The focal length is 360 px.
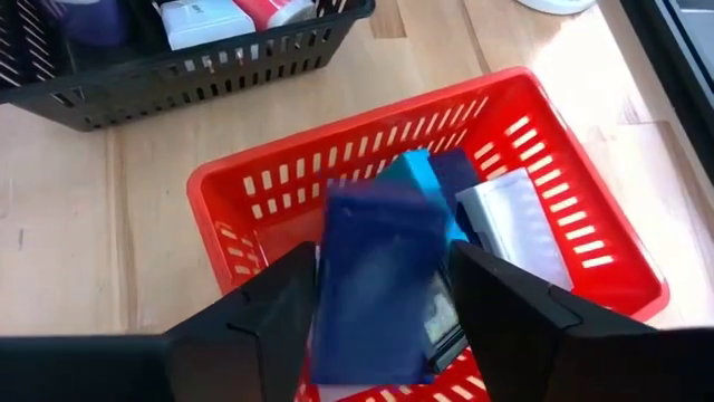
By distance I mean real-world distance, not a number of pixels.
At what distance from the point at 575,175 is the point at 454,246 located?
0.091 meters

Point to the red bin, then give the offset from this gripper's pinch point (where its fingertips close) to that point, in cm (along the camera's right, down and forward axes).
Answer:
(524, 112), offset (6.9, -5.8, 5.9)

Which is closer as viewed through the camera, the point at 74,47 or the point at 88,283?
the point at 88,283

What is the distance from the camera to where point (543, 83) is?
23.8 cm

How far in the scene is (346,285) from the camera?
10.4 centimetres

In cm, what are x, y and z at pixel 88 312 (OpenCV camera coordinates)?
(-11.1, 4.8, 15.1)

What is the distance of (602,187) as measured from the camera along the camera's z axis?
5.96 inches

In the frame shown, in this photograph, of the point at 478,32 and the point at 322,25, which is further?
the point at 478,32

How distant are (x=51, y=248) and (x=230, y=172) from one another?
9.8 cm

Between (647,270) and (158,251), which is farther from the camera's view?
(158,251)

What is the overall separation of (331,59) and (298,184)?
0.096 m

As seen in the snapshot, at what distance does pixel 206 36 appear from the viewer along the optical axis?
6.28 inches

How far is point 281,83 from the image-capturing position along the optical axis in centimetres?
20.1

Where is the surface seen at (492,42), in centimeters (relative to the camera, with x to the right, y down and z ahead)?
(9.2, -10.3, 24.1)

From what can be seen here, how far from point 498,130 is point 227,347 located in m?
0.168

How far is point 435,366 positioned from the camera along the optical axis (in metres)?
0.123

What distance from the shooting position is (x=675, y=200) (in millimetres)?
228

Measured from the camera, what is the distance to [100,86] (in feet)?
0.450
